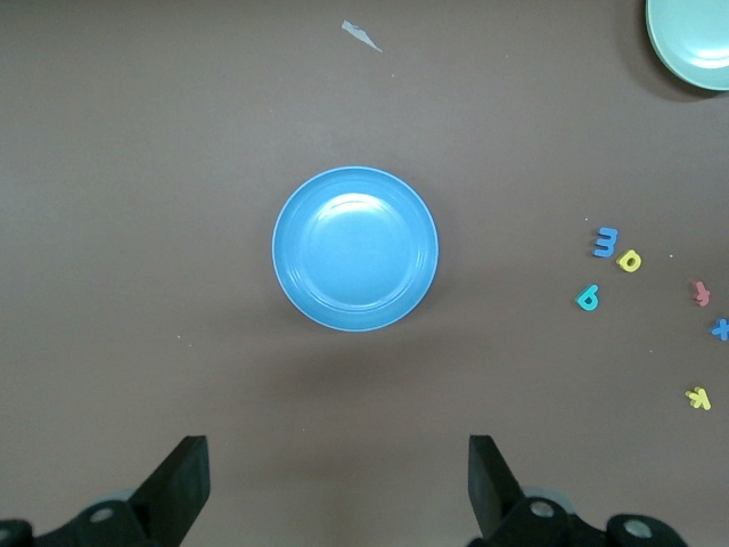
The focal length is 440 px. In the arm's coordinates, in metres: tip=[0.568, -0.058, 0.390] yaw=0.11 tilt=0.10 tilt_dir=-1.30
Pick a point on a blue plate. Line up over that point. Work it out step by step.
Blue plate: at (355, 238)
Going straight down, the gripper lands at: (354, 271)
Error right in the image ~ 0.002 m
Error up in the image ~ 0.040 m
Image right, in the arm's axes = (cos(yaw), sin(yaw)) = (cos(0.11), sin(0.11)) = (0.994, 0.110)
Image up, in the arm's axes = (-sin(yaw), cos(yaw)) = (-0.110, 0.994)
Move = error right * image right + error up * image up = 0.002 * (0.994, 0.110) + 0.040 * (-0.110, 0.994) = (-0.002, 0.040) m
Target = tip + move = (0.568, -0.058) + (-0.002, 0.040) = (0.566, -0.018) m
Distance to move = sqrt((-0.002)**2 + 0.040**2) = 0.040 m
Lined up before the move (within 0.02 m)? 0.040 >= 0.02, so no
